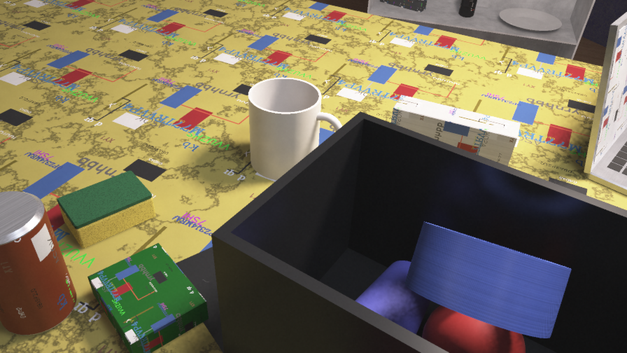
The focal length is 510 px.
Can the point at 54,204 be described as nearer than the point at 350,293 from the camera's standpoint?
No

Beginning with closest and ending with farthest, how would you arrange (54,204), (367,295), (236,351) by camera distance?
(236,351)
(367,295)
(54,204)

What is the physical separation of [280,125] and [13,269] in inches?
12.33

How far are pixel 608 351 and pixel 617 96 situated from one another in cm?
38.0

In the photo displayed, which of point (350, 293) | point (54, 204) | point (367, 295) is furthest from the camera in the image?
point (54, 204)

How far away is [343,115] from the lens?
0.795 meters

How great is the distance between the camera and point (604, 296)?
0.418 m

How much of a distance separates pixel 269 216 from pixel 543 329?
0.200 m

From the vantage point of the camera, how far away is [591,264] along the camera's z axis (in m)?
0.410

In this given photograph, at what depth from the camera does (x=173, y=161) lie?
2.246ft

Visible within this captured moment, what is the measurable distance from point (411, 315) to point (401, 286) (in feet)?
0.086

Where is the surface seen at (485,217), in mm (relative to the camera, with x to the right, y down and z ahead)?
(149, 35, 445)

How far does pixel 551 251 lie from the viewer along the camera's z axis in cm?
42.4

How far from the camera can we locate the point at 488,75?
92.5cm

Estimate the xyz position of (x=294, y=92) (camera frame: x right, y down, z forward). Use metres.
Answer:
(-0.025, -0.111, 0.680)

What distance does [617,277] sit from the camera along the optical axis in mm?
403

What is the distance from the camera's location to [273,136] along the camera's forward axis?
0.623m

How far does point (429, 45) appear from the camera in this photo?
40.17 inches

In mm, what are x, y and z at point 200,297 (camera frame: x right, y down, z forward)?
(-105, 112, 476)

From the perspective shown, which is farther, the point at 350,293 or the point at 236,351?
the point at 350,293

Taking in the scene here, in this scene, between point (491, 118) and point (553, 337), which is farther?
point (491, 118)

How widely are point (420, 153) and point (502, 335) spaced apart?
16.1 cm

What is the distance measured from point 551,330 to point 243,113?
1.820 feet
